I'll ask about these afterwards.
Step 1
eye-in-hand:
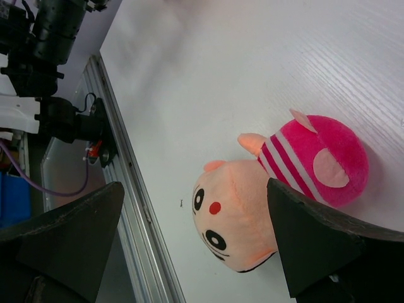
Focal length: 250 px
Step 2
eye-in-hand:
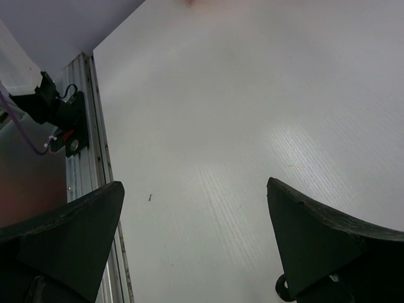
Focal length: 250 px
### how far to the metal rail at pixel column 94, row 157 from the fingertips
44.9 centimetres

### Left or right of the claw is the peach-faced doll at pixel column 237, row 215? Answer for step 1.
right

